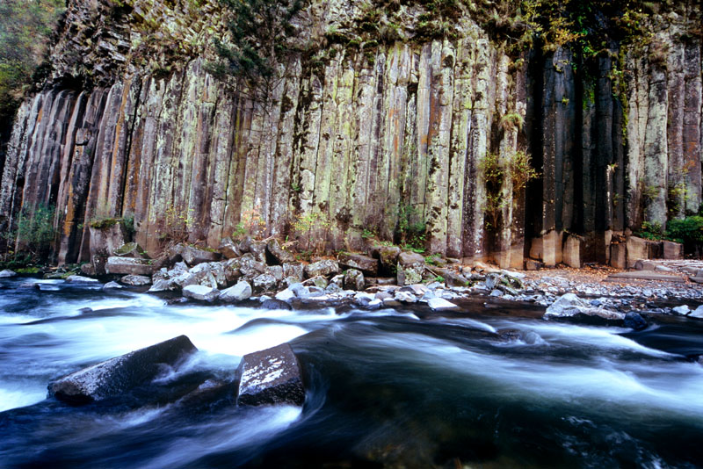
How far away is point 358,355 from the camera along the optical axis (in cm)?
328

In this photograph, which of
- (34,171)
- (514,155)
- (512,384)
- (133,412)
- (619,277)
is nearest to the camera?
(133,412)

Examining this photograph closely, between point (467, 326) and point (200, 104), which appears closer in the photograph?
point (467, 326)

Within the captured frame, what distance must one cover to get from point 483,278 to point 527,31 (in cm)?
814

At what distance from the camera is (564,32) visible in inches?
377

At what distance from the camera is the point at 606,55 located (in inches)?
386

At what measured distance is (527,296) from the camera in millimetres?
5949

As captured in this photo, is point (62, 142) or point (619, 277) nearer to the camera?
point (619, 277)

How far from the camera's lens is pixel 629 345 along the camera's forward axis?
349 cm

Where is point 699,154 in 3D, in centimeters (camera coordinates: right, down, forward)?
(1061, -245, 914)

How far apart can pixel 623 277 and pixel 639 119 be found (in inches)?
232

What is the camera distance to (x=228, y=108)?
9.24m

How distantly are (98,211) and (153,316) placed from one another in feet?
22.3

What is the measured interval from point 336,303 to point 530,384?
3.67 m

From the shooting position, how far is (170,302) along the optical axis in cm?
579

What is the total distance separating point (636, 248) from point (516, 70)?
6.50 m

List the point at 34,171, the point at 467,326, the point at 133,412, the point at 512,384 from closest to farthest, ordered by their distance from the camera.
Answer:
the point at 133,412 < the point at 512,384 < the point at 467,326 < the point at 34,171

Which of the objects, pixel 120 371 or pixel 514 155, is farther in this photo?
pixel 514 155

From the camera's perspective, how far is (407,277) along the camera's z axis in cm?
711

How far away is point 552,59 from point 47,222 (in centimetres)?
1752

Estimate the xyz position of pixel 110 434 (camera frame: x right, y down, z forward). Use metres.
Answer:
(-1.49, 1.23, 1.85)

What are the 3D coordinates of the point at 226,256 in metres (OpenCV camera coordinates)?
(-3.31, 0.57, 7.94)

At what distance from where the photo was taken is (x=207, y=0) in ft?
32.2
